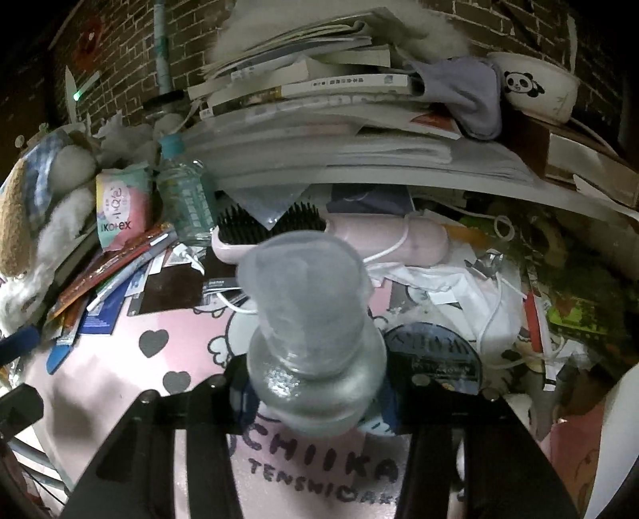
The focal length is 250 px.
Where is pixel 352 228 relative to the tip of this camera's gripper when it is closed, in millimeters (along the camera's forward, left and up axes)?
(51, -24, 68)

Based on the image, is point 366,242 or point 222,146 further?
point 222,146

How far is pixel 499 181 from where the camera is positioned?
13.1 cm

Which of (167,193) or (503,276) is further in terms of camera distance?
(167,193)

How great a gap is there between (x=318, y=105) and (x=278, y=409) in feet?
0.719

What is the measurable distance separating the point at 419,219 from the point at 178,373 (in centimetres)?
21.1

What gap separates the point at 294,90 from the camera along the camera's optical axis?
0.610 feet

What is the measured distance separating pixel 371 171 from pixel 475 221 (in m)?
0.132

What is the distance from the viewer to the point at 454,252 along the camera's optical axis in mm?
179

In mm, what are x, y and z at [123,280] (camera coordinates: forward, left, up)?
(186, 193, -10)

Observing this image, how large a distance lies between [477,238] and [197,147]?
0.302 m

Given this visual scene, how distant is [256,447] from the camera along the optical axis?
0.334 ft

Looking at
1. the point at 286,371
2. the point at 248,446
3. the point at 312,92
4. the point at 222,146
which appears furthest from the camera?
the point at 222,146

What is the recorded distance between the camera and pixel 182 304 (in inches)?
6.75

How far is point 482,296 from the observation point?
156 mm

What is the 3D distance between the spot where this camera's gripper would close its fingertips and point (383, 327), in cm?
4.9

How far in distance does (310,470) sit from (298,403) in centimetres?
7.1

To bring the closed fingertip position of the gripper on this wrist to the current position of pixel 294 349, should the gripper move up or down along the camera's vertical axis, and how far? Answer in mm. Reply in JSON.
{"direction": "up", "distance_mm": 20}

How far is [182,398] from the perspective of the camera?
2.70 inches

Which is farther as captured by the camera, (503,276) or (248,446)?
(503,276)

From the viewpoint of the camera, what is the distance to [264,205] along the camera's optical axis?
0.567 ft

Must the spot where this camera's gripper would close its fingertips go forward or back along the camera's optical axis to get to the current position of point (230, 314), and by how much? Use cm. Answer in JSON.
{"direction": "forward", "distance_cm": 3.6}

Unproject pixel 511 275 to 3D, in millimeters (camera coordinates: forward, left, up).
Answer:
(165, -168, -4)

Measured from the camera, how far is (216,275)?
19.0 cm

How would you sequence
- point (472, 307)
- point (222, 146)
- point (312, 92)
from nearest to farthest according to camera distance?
point (472, 307), point (312, 92), point (222, 146)

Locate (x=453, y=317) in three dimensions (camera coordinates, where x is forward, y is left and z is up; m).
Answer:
(0.154, -0.096, -0.033)

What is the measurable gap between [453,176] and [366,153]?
2.56 inches
